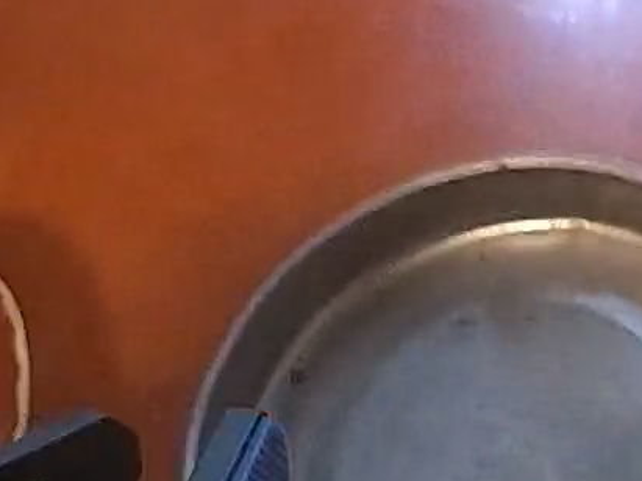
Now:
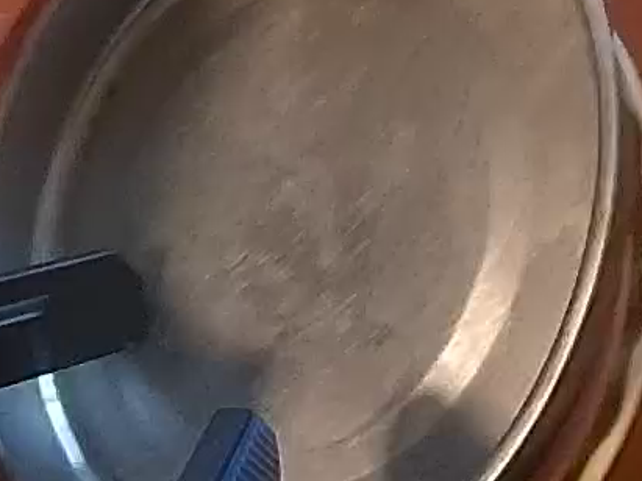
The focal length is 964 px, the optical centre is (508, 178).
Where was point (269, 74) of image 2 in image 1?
out of view
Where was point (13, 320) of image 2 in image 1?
moved
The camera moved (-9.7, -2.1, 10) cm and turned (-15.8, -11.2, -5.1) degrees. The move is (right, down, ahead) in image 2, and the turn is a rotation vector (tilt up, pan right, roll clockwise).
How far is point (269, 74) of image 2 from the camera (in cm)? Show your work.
In image 1: out of view, so can't triangulate
Estimated depth: about 17.9 cm
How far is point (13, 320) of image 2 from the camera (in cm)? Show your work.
In image 1: it moved, so can't triangulate
Estimated depth: about 14.7 cm
